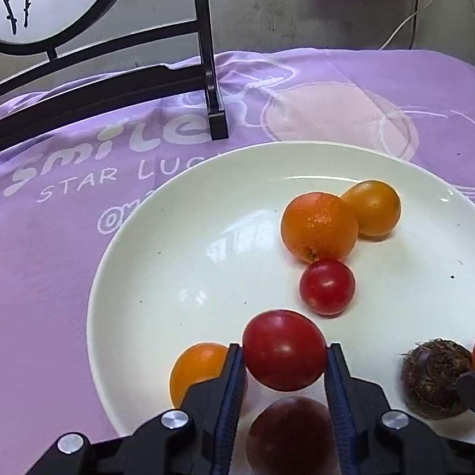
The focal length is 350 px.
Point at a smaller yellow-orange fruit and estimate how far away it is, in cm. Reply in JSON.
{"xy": [373, 208], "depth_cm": 21.1}
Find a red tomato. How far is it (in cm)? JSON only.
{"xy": [328, 287], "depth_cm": 17.9}
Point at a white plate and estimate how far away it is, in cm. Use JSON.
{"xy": [198, 259], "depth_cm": 21.9}
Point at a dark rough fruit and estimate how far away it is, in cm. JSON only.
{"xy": [435, 378], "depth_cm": 14.8}
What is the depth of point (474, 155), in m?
0.29
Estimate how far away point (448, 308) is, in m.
0.20
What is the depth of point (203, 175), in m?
0.23
